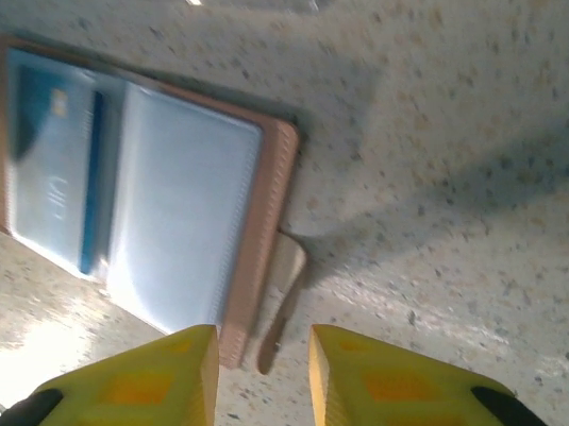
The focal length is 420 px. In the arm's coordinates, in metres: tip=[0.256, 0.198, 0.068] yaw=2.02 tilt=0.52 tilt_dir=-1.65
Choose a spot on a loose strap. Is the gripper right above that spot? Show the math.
Loose strap: at (282, 272)
Where the gripper would land: (339, 257)
Offset right in the image ~ -0.021 m
Offset up in the image ~ -0.010 m
Image right, in the arm's axes = (cos(yaw), sin(yaw)) = (cos(2.02), sin(2.02)) = (-0.434, 0.901)
Image up, in the arm's axes = (-sin(yaw), cos(yaw)) = (-0.901, -0.434)
Move = offset right * image right + offset up * image up = -0.021 * (-0.434, 0.901) + (-0.010) * (-0.901, -0.434) = (0.018, -0.015) m
Goal = tip + move = (0.256, 0.198) + (0.018, -0.015) = (0.274, 0.183) m
Distance to move = sqrt(0.018**2 + (-0.015)**2) = 0.023 m
Lined up (within 0.02 m)? 0.023 >= 0.02, so no
